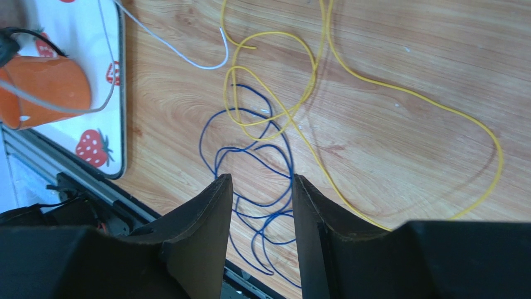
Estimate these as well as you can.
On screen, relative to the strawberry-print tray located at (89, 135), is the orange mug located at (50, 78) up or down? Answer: up
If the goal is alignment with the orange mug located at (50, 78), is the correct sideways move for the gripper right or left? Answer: left
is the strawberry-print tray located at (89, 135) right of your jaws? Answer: nope
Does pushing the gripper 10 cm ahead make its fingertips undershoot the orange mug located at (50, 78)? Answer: yep
